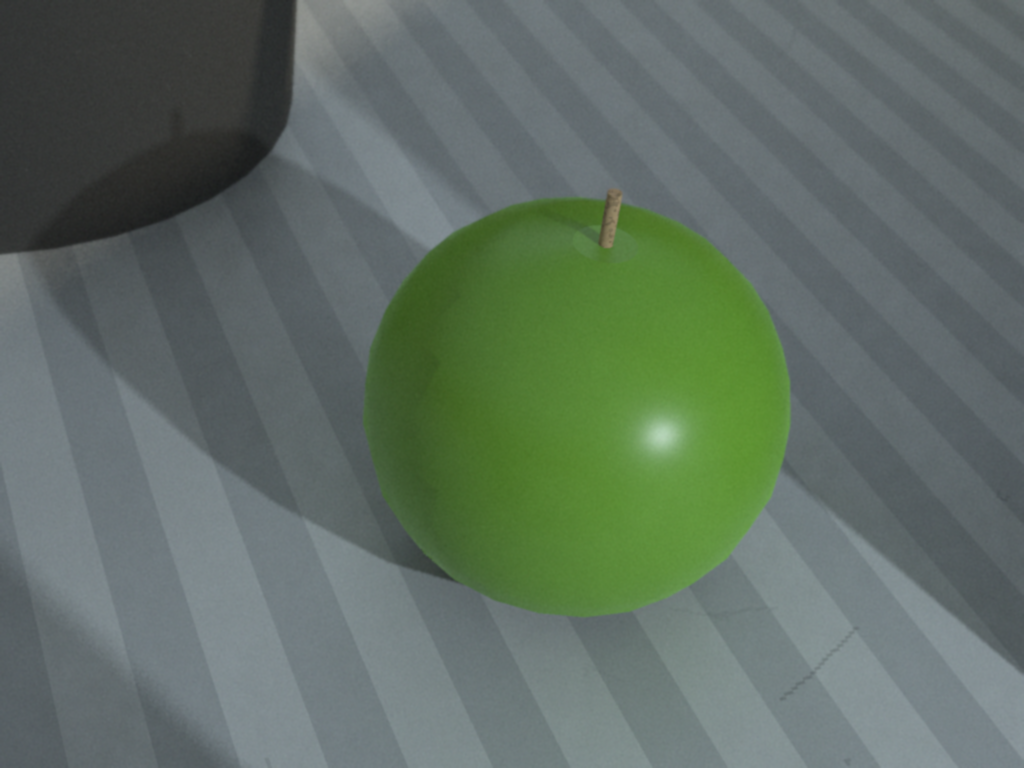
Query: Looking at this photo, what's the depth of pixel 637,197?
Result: Around 389 mm.
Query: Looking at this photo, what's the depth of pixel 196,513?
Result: Around 281 mm.
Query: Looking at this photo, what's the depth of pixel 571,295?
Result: Around 232 mm.
